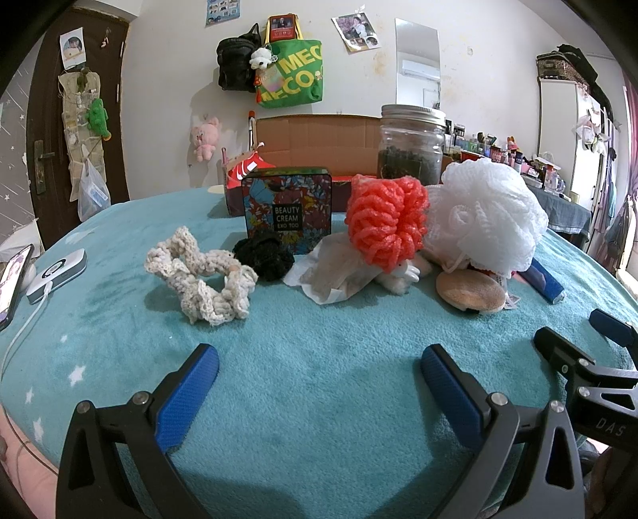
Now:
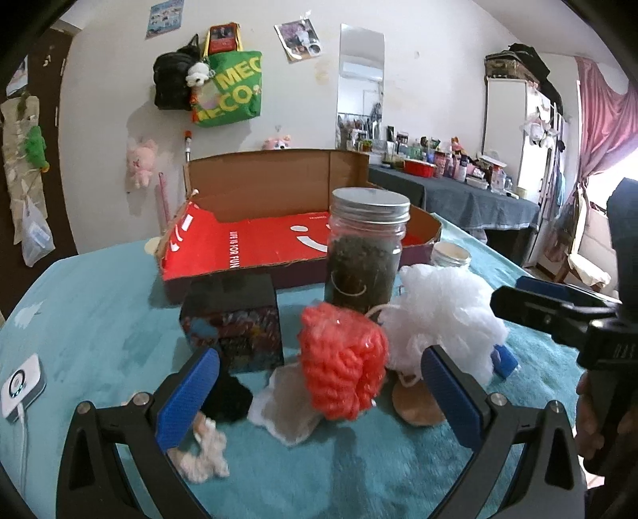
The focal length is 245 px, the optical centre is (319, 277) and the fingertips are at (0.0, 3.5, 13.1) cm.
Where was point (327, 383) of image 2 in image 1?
[369, 219]
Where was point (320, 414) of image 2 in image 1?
[361, 270]
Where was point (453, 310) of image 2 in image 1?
[488, 180]
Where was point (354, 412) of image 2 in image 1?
[394, 250]
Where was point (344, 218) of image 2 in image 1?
[392, 121]
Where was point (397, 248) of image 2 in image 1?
[438, 148]
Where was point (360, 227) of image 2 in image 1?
[406, 126]
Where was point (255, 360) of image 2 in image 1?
[303, 237]
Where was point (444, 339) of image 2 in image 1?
[482, 204]
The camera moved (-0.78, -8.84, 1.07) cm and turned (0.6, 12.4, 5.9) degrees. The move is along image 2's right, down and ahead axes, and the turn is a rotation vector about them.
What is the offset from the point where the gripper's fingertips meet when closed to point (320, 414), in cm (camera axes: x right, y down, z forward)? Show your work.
Match in image 1: (361, 270)
Lens distortion: too large to triangulate
Depth by eye ≈ 14.1 cm
Right of the camera ≈ 0.1 cm
Down from the camera ≈ 8.9 cm
From the fingertips = (right, down, depth) - fingertips = (0.1, 8.9, 14.1) - (0.0, 3.5, 13.1) = (0.1, 5.4, 1.0) cm
Between the fingers? no
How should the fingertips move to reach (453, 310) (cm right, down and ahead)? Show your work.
Match in image 1: (488, 180)
Lens distortion: too large to triangulate
Depth by eye ≈ 12.7 cm
Right of the camera ≈ 7.8 cm
Down from the camera ≈ 1.9 cm
From the fingertips = (right, down, depth) - fingertips = (7.8, 1.9, 12.7) - (0.0, 3.5, 13.1) = (7.8, -1.6, -0.4) cm
Between the fingers? no
